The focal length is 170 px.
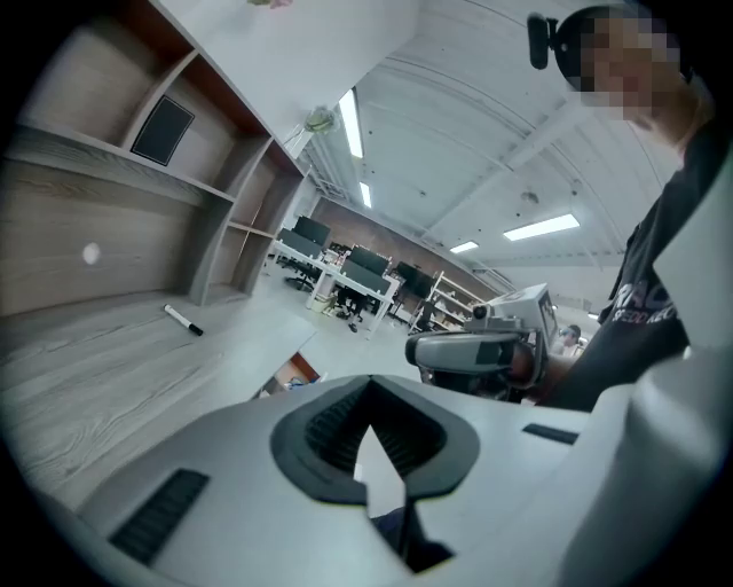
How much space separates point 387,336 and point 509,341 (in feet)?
10.898

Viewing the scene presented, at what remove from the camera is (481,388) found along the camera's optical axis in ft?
0.487

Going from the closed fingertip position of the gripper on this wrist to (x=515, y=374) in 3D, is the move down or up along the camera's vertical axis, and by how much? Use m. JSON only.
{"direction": "down", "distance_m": 0.027}

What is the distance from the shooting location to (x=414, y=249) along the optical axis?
4.412 meters

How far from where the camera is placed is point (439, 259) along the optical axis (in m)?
4.433

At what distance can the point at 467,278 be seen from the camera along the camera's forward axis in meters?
4.435

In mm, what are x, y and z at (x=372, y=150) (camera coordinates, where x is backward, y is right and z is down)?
(-2319, 54, -2275)

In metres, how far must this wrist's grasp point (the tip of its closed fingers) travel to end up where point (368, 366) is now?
2.075

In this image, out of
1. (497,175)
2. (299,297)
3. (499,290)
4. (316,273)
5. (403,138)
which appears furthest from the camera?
(499,290)

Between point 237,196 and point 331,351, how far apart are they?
182.0 centimetres

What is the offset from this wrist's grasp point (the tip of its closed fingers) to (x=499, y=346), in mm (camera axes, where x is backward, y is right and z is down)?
(-13, 102, -8)

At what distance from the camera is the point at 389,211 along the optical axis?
13.976 feet

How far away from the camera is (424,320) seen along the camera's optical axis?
4.325 meters

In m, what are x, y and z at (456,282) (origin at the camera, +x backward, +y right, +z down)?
(-4.475, 2.390, -0.284)

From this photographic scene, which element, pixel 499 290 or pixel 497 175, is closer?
pixel 497 175

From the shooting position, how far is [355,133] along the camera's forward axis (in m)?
1.586

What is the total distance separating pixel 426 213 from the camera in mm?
3620

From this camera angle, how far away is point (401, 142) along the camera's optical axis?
192.3 centimetres

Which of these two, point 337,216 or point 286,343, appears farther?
point 337,216

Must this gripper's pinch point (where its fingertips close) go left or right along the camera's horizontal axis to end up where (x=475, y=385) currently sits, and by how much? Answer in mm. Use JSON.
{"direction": "right", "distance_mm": 102}

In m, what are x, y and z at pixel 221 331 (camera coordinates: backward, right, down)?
(-0.372, -0.391, 0.103)

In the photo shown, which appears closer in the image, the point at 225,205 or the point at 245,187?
the point at 225,205

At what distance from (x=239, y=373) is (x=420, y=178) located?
3245 mm

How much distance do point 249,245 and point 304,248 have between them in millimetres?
1958

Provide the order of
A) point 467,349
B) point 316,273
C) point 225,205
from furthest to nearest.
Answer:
1. point 316,273
2. point 225,205
3. point 467,349

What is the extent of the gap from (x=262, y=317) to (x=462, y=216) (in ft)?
11.751

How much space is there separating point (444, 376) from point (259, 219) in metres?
0.772
